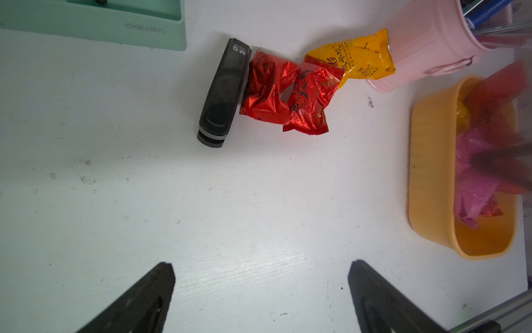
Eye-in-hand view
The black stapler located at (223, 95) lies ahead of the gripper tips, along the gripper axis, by 4.9in.
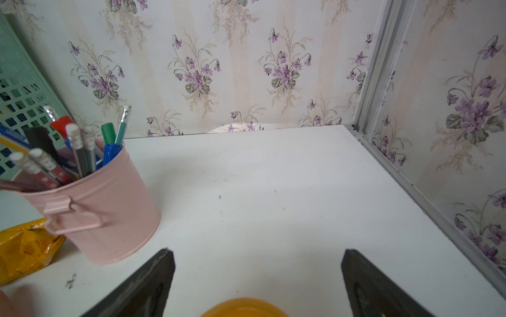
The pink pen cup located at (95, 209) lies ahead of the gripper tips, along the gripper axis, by 2.8in.
